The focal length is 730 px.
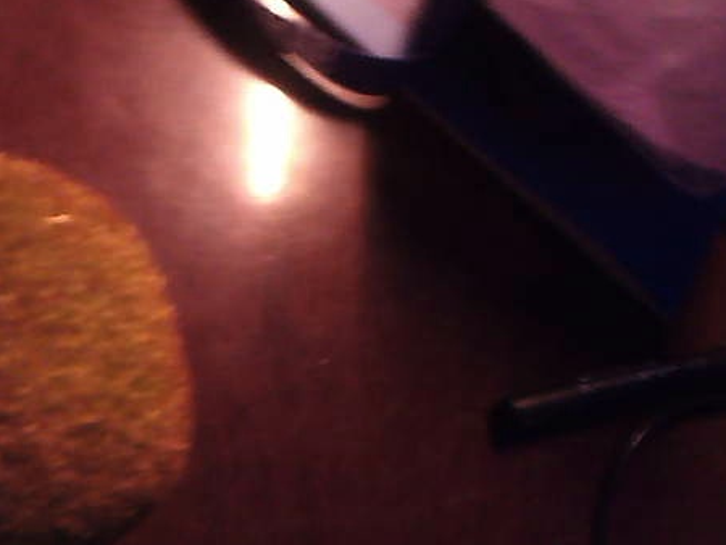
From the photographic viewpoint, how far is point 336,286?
18.9cm

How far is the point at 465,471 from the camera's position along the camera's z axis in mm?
189

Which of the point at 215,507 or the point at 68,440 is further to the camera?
the point at 215,507

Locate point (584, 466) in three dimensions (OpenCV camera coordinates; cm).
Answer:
(6.1, 5.4, 20.5)

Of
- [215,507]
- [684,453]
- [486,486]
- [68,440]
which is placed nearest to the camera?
[68,440]

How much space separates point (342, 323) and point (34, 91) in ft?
0.301

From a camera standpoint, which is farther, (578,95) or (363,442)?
(578,95)

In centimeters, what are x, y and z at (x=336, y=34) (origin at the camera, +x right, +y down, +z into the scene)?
(-0.8, -6.8, 21.0)

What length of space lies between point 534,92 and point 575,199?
3.6cm

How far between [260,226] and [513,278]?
3.04 inches

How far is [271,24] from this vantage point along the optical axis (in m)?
0.199

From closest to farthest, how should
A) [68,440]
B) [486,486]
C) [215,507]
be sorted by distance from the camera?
1. [68,440]
2. [215,507]
3. [486,486]

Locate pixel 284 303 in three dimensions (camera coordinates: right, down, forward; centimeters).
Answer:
(-1.9, 0.8, 18.1)

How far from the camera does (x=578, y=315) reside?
0.724 feet

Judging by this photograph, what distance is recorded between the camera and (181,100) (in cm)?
18.6

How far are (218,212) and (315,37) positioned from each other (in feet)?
0.181

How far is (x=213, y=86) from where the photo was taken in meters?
0.191

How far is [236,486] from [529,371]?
8.9 cm

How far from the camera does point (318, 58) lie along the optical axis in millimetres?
201

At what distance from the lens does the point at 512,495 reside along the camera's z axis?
193 mm

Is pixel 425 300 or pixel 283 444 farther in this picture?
pixel 425 300

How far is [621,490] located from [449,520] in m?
0.057

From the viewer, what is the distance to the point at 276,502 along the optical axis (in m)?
0.165
